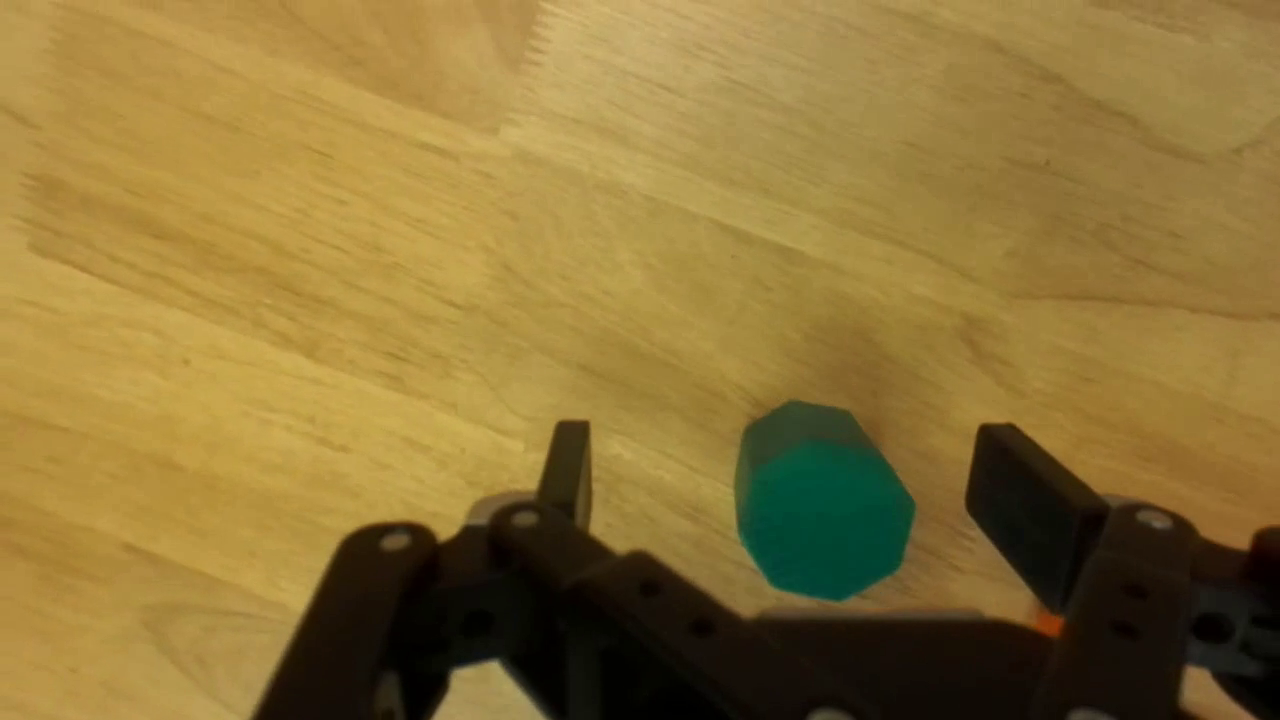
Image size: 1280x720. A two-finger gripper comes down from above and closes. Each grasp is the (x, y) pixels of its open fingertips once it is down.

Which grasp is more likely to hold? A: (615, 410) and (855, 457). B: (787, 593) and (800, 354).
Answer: B

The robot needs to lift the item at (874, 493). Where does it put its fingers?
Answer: [[697, 512], [924, 441]]

